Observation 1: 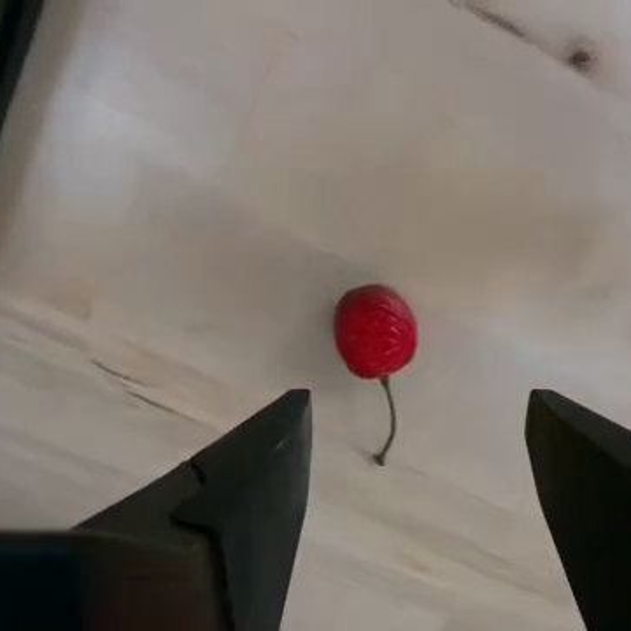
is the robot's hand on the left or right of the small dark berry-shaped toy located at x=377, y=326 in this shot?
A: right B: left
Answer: A
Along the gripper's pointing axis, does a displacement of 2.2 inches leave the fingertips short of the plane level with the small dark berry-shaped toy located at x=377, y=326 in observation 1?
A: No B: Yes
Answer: A
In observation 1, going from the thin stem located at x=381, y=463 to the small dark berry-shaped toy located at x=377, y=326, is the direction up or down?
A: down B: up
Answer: B
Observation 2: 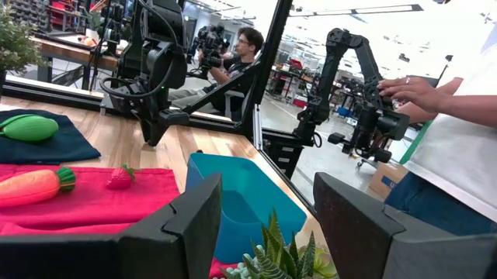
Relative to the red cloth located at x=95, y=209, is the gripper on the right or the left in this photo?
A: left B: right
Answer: B
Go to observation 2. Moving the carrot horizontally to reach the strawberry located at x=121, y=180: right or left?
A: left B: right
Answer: B
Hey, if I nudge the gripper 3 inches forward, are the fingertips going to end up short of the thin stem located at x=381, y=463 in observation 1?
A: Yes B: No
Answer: B
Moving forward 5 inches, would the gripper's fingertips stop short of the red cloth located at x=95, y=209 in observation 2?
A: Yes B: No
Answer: A
